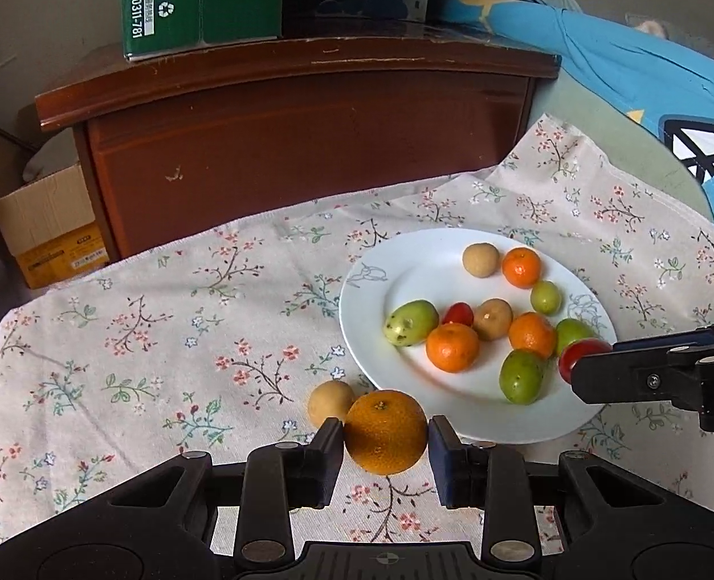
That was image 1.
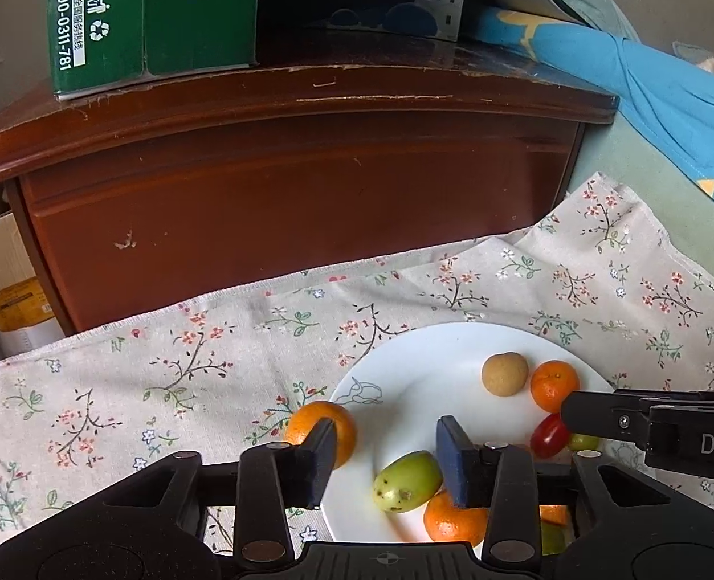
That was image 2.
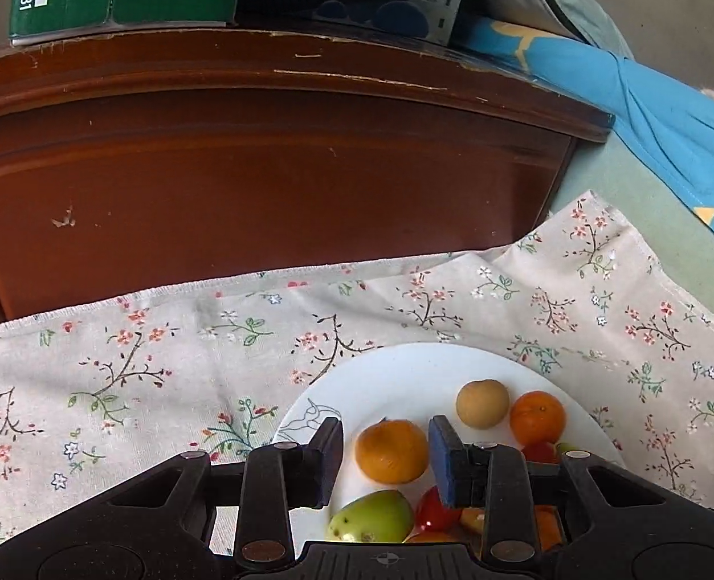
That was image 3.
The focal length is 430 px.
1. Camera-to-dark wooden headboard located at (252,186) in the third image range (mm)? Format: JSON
{"result_mm": 236}
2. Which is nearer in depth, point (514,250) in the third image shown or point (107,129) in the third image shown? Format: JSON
{"result": "point (107,129) in the third image shown"}
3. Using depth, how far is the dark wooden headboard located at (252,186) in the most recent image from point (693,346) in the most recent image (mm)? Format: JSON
{"result_mm": 327}
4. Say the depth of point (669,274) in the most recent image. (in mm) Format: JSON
{"result_mm": 270}
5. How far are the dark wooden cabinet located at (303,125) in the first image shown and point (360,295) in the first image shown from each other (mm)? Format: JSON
{"result_mm": 156}
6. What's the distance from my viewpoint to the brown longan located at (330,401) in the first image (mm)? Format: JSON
{"result_mm": 219}
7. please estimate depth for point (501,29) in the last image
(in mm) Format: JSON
{"result_mm": 405}
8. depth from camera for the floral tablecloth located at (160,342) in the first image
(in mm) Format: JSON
{"result_mm": 274}
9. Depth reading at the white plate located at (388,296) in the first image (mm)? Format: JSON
{"result_mm": 305}
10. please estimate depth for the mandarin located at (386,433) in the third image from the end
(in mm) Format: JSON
{"result_mm": 141}
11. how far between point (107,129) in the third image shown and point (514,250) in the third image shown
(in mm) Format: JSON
{"result_mm": 331}
